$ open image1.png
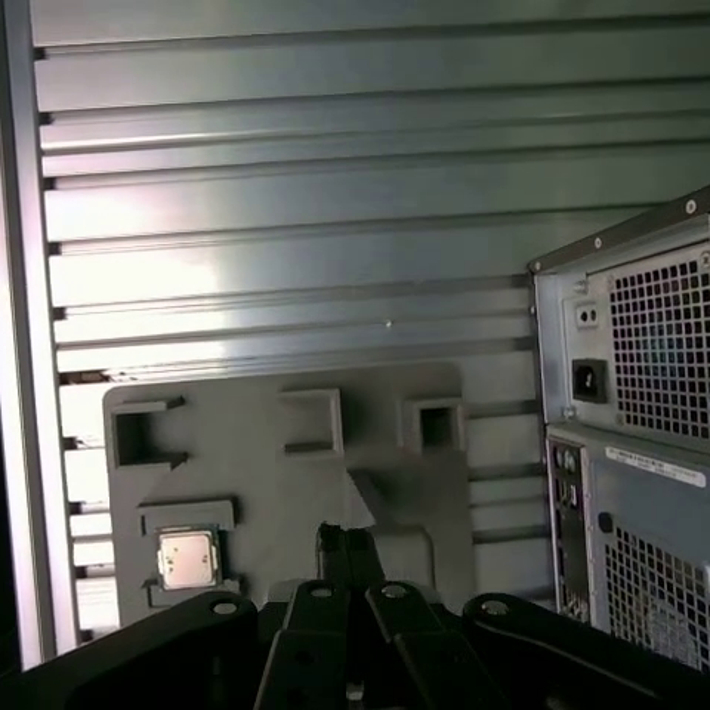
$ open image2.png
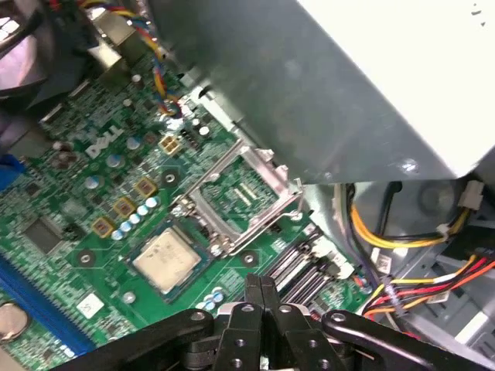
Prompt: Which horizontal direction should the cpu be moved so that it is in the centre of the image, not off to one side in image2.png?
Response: Right

